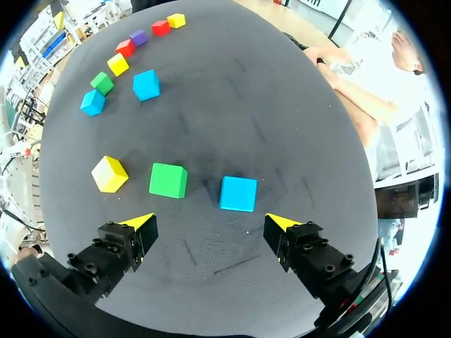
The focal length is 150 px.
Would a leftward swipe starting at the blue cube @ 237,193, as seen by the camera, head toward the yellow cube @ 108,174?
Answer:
yes
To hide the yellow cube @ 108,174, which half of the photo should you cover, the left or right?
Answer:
left
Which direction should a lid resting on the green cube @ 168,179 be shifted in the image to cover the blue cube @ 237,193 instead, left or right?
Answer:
right
